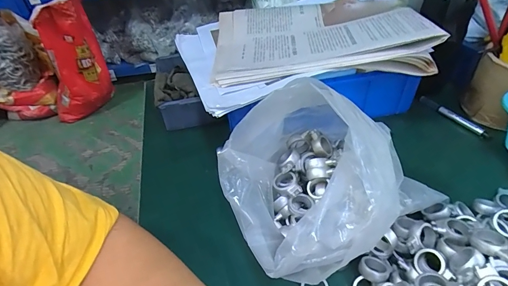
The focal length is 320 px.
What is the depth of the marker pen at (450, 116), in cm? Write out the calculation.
Edges: (420, 98), (488, 136)
True size across the line of sight ≈ 11.4 cm
Size in pixels = √((488 - 420)² + (136 - 98)²) = 78 px
Distance from the camera = focal length × true size / size in pixels = 320 × 11.4 / 78 = 46.8 cm
